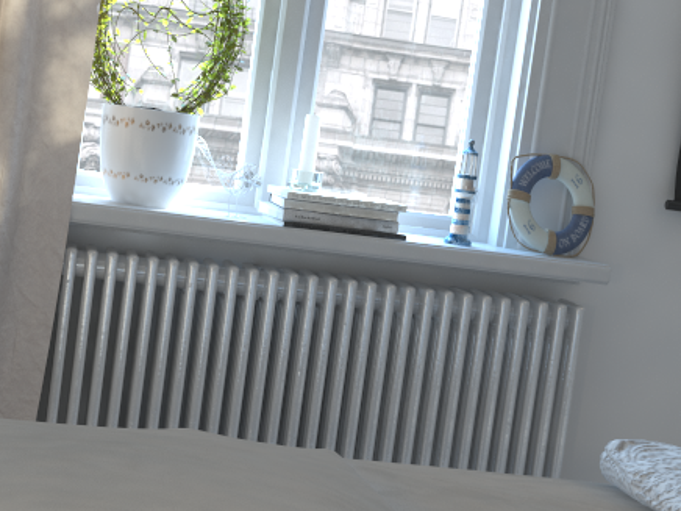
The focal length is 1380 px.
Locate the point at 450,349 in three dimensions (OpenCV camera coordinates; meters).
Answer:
(0.24, 0.21, 3.11)

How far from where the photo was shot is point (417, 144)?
3276 millimetres

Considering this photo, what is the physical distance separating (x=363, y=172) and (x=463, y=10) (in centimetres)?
45

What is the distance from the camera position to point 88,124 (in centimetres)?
311

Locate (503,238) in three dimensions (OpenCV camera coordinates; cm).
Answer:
(37, -4, 321)

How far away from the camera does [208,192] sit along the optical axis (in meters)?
3.16

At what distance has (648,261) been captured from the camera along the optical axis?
3.29m

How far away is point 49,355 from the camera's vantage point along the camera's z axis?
119 inches

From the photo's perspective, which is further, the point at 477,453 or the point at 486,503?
the point at 477,453

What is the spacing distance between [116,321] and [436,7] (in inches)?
41.0

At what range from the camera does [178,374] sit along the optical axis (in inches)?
116

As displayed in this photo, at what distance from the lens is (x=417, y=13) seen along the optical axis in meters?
3.24

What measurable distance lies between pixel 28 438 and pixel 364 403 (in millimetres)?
1690

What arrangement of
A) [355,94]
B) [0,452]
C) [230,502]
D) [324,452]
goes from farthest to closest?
1. [355,94]
2. [324,452]
3. [0,452]
4. [230,502]

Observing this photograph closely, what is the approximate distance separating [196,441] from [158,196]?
1.43m

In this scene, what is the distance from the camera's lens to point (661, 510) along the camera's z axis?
169 cm

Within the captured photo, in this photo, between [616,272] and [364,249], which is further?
[616,272]

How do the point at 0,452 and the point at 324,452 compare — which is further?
the point at 324,452

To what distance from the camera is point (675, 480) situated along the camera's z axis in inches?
67.8

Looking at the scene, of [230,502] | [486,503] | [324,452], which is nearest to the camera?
[230,502]

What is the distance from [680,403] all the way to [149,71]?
57.9 inches

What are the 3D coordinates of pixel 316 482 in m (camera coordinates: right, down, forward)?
(-0.03, 0.24, 1.45)

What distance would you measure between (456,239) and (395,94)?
40 centimetres
